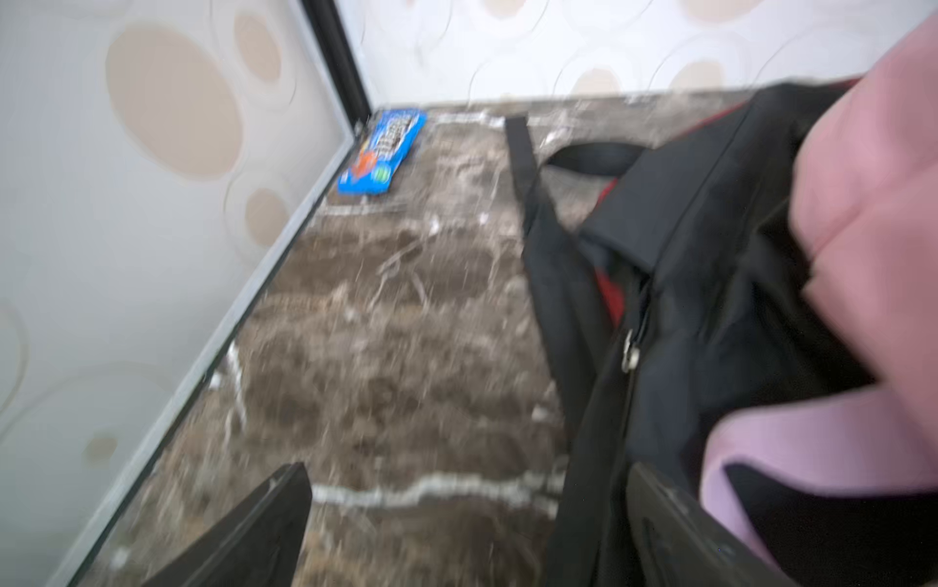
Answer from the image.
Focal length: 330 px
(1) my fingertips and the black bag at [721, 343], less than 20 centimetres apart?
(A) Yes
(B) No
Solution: (A) Yes
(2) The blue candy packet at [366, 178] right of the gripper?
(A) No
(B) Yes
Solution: (A) No
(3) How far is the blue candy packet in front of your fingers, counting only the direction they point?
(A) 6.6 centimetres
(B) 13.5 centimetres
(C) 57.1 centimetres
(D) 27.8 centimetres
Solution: (D) 27.8 centimetres
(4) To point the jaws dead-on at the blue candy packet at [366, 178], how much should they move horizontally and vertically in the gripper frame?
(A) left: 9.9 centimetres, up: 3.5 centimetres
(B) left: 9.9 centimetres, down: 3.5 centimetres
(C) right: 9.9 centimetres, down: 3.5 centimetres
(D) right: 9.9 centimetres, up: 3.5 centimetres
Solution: (A) left: 9.9 centimetres, up: 3.5 centimetres
